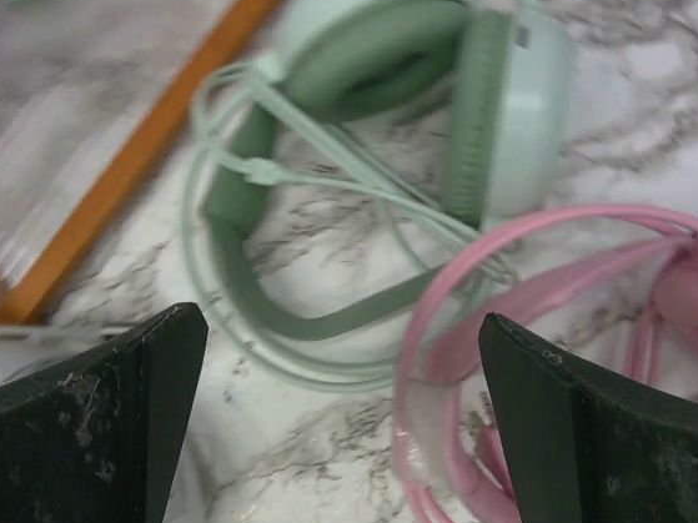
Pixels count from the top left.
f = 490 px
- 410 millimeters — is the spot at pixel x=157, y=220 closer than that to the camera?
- yep
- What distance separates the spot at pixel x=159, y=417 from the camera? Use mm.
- 121 millimeters
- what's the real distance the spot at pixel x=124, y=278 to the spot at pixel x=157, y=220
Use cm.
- 4 centimeters
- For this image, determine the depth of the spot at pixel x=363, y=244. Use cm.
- 30 centimeters
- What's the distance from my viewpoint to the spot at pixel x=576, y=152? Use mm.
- 280 millimeters
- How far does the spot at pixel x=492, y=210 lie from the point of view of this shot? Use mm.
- 217 millimeters
